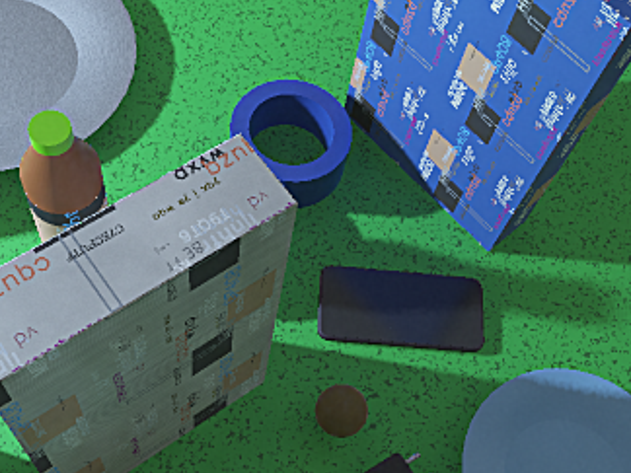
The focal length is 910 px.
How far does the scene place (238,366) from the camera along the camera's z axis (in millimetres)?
668

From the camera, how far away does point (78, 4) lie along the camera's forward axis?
902mm

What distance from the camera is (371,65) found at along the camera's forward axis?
0.806 meters

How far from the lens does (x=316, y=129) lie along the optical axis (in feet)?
2.832

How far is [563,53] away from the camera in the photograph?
2.044ft

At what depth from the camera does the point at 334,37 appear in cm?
93.2

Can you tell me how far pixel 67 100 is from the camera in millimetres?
853

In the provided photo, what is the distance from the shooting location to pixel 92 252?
0.464 m

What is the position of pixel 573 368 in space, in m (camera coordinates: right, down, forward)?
(0.224, 0.115, 0.790)

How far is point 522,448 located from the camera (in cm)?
74.6
